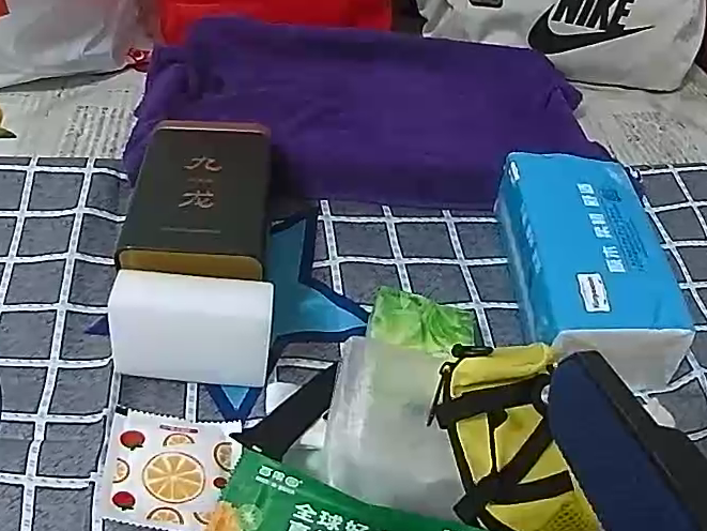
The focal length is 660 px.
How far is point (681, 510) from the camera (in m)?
0.062
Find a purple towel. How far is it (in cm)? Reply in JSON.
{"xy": [353, 109], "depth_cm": 55.4}
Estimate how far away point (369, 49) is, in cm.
60.5
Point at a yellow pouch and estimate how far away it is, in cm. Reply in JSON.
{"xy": [513, 453], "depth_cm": 26.8}
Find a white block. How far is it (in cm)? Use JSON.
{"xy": [193, 319], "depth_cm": 31.1}
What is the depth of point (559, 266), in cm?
33.3
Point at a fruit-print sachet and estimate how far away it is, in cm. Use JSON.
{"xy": [166, 474], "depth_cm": 28.0}
